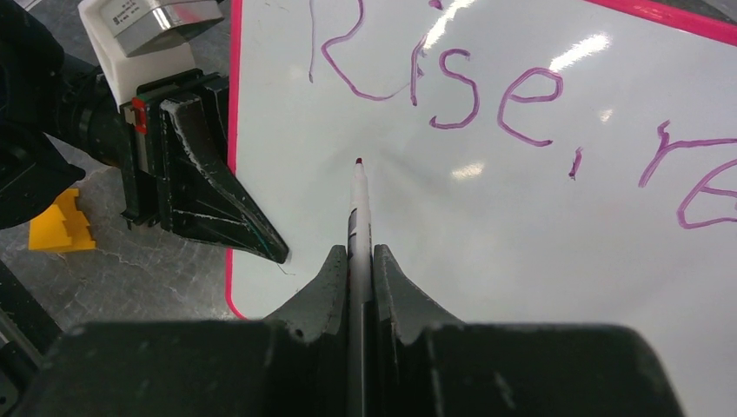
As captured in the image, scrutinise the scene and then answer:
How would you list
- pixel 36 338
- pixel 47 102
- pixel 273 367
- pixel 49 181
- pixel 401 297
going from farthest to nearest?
pixel 36 338 → pixel 49 181 → pixel 47 102 → pixel 401 297 → pixel 273 367

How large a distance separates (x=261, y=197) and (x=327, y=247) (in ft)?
0.178

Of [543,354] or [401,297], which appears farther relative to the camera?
[401,297]

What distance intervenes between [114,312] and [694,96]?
44.4 cm

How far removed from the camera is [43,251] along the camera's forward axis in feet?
1.154

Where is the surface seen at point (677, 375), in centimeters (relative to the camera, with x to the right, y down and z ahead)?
(18.1, 9.7, 21.7)

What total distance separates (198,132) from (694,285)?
0.911 ft

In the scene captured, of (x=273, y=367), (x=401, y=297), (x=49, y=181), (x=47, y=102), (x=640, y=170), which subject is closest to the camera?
(x=273, y=367)

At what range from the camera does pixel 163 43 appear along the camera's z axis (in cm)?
19.7

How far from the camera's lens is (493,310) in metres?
0.235

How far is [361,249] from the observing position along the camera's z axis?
0.439 ft

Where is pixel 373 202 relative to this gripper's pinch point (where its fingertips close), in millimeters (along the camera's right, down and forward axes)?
(5, -21, 72)

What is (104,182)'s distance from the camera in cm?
37.7

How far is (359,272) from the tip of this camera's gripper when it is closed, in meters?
0.034

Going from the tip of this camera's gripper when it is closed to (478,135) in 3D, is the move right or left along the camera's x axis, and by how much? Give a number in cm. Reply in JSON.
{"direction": "right", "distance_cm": 5.5}

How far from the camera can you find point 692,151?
157mm

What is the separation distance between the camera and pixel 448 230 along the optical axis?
215 mm

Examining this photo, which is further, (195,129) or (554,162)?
(195,129)

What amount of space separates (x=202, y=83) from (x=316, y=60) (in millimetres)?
85

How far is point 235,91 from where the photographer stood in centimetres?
21.0

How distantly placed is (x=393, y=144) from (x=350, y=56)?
0.159ft

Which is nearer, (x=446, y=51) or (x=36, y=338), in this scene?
(x=446, y=51)

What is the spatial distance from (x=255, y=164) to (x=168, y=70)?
73 mm

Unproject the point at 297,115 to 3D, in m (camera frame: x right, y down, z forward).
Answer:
(-0.038, -0.052, 0.206)

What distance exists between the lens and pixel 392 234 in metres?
0.229

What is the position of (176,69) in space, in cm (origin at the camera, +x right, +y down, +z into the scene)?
(-11.4, -8.5, 22.5)

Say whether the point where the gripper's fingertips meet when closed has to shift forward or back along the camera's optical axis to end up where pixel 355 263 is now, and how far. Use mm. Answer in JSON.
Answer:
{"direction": "back", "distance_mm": 28}
